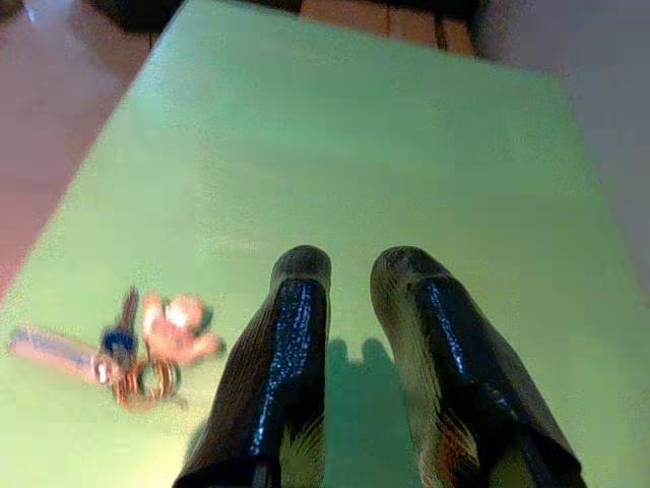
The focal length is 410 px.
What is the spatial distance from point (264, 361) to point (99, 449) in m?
0.18

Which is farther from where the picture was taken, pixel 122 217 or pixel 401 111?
pixel 401 111

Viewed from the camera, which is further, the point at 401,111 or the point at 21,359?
the point at 401,111

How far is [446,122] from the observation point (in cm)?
38.6

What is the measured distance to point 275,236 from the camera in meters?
0.28

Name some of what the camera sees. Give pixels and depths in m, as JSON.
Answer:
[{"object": "keys", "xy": [133, 350], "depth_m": 0.217}]

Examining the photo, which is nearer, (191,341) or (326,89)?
(191,341)

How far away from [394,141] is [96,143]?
0.23 metres

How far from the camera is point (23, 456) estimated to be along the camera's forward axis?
0.19 meters

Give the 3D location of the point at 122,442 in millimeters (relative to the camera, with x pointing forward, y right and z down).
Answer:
(194, -96, 95)

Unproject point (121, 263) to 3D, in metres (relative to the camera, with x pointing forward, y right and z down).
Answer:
(0.245, -0.122, 0.013)

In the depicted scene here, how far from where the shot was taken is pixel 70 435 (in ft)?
0.63

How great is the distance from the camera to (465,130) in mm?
385

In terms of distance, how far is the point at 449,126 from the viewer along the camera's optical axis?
1.260ft

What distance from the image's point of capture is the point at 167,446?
0.20 metres

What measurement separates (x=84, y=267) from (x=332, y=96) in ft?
0.82

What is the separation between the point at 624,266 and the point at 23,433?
401 mm

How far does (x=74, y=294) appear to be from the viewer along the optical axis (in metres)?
0.23
